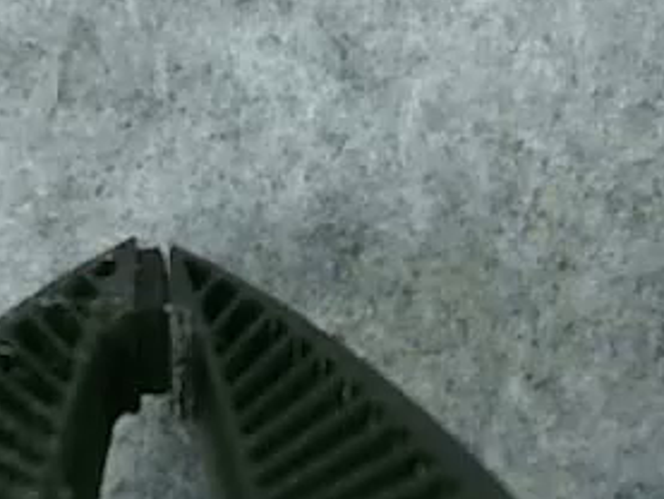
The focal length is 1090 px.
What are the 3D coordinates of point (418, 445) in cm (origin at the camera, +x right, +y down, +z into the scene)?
(0.8, 1.7, 10.0)

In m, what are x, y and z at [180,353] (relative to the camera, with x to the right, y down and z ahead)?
(-0.017, 0.012, 0.122)

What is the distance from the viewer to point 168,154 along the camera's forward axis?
0.446 ft

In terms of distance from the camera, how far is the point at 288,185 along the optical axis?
0.14 meters

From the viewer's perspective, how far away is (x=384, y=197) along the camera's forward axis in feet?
0.46

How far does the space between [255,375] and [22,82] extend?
0.166ft

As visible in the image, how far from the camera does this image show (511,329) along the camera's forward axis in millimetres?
143

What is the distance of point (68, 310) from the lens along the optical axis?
11.7cm

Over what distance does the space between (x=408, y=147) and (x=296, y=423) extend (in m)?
0.05

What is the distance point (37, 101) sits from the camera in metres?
0.13

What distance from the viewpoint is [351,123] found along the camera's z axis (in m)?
0.14

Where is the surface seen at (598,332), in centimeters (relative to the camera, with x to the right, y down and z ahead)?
(3.4, 1.0, 14.5)

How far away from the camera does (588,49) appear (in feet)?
0.47

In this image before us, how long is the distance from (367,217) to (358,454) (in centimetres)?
4.5

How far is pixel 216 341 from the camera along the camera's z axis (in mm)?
116

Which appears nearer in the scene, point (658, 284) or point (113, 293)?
point (113, 293)
